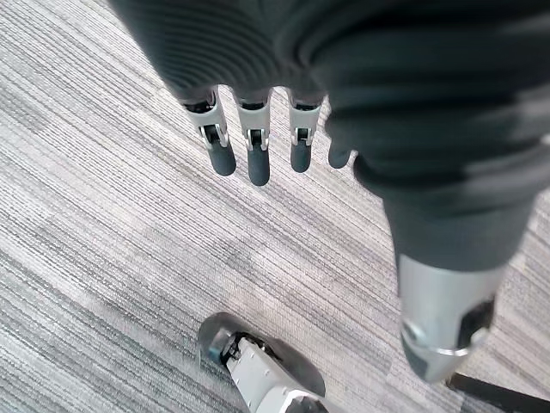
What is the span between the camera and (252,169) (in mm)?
169

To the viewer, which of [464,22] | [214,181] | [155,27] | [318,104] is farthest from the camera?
[214,181]

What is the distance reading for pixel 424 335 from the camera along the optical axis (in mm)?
66

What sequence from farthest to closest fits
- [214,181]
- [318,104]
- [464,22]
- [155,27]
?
1. [214,181]
2. [318,104]
3. [155,27]
4. [464,22]

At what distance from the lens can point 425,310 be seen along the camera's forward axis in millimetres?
63

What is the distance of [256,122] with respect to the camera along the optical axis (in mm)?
135

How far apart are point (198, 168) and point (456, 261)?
38.6 centimetres

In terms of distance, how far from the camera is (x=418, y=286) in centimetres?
6.1

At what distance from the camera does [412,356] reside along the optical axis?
7.4 cm

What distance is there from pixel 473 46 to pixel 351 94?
0.064 feet

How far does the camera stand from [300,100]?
0.403 feet

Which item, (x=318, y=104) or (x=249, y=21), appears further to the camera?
(x=318, y=104)

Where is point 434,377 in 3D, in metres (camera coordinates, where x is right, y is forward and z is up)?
(0.044, 0.074, -0.047)

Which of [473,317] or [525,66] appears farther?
[473,317]

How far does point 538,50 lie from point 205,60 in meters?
0.069

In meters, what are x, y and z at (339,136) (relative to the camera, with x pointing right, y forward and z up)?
(0.013, 0.059, 0.018)

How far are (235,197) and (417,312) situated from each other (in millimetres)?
351

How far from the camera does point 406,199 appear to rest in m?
0.053

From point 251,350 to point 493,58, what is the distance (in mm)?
299

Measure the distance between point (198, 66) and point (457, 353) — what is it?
103 millimetres

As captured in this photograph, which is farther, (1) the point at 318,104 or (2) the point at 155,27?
(1) the point at 318,104

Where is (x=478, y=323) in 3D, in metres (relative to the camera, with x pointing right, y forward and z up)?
(0.046, 0.061, -0.026)

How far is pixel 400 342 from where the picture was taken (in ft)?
1.266
